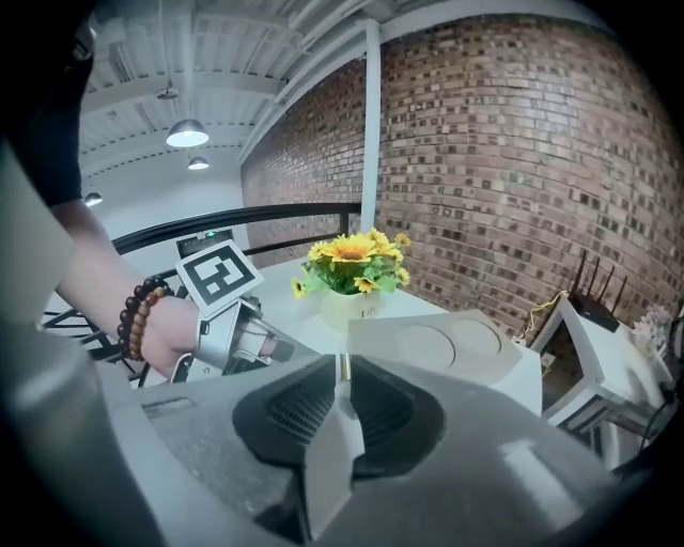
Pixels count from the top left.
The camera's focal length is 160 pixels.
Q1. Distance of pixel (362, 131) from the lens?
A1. 98.1 centimetres

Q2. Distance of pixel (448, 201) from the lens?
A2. 76.3 centimetres

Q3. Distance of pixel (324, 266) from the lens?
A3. 27.3 centimetres

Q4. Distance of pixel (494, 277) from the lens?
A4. 68.0 centimetres

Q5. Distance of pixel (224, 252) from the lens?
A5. 14.5 centimetres

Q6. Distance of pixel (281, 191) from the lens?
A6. 217.6 centimetres

